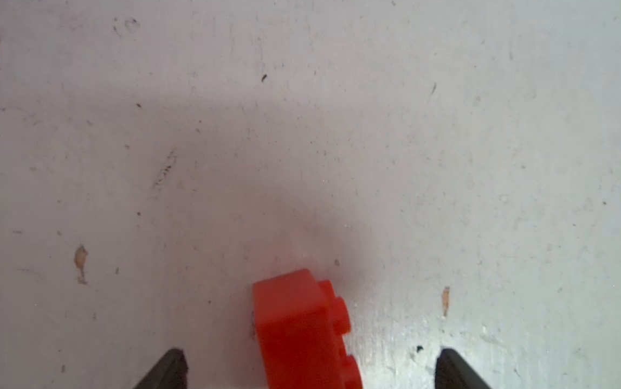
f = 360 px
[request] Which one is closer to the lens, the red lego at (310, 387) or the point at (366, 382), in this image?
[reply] the red lego at (310, 387)
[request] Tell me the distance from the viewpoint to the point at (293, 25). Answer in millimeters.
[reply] about 118 mm
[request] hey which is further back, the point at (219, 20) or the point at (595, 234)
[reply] the point at (595, 234)
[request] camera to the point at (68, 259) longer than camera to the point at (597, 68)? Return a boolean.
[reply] false
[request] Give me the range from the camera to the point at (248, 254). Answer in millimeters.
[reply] about 123 mm
